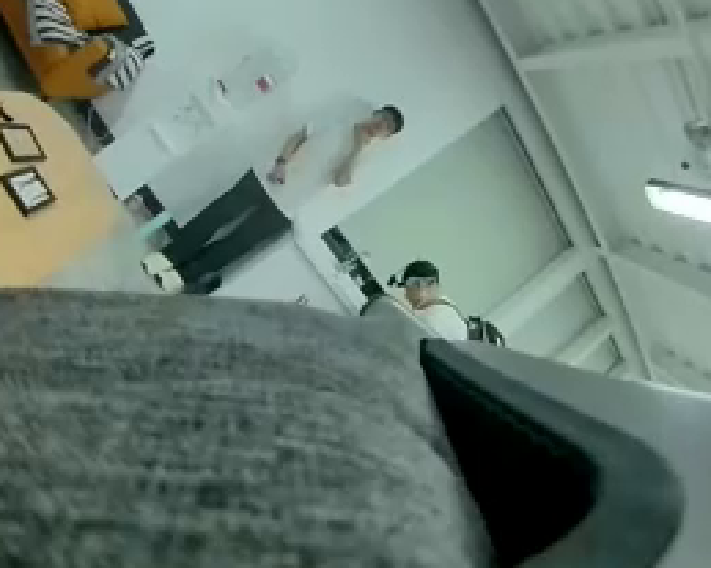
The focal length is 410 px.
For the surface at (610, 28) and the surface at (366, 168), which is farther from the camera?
surface at (366, 168)
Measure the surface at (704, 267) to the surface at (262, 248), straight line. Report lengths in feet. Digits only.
9.5
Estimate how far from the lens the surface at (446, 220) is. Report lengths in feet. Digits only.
9.8
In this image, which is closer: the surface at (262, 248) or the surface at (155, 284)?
surface at (155, 284)
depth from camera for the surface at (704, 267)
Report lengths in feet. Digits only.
7.7
